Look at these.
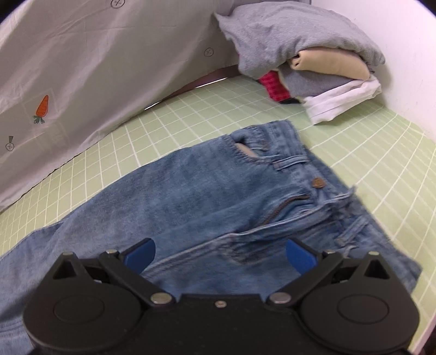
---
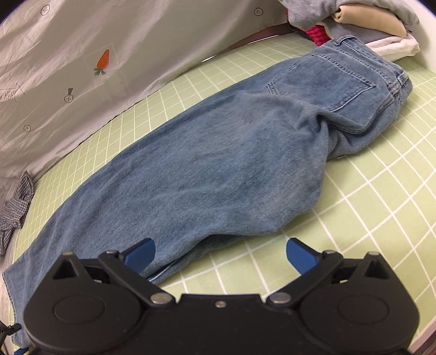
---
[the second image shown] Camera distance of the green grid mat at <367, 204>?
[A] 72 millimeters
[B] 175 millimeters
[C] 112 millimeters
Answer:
B
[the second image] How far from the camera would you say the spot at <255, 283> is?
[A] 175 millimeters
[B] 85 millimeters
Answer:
A
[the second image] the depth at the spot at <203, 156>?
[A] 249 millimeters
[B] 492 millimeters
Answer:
A
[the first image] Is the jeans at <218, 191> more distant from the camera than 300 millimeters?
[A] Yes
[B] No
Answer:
B
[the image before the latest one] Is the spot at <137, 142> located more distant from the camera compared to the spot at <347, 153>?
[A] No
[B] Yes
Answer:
B
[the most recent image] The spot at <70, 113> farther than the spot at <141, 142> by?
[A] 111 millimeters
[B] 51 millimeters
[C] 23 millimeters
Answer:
A
